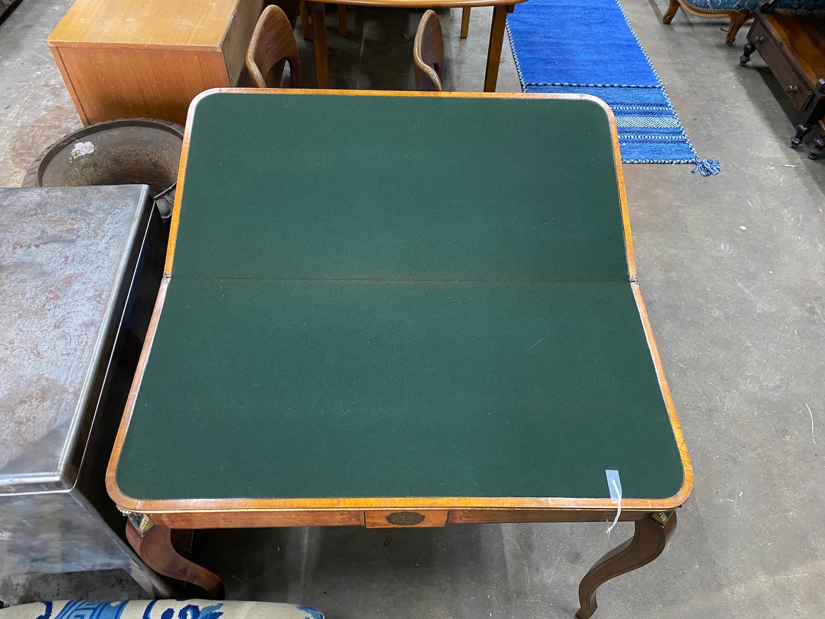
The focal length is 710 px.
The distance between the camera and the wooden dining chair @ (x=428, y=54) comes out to 6 ft.
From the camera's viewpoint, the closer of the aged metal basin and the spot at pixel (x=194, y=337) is the spot at pixel (x=194, y=337).
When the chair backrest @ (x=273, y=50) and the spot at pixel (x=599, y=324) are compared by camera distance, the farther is the chair backrest @ (x=273, y=50).
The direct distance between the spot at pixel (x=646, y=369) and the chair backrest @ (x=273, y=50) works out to 4 ft.
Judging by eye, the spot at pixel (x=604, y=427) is 4 ft from the camera.
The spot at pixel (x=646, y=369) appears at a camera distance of 5 ft.
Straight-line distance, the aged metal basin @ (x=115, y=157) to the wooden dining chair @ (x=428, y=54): 3 ft.
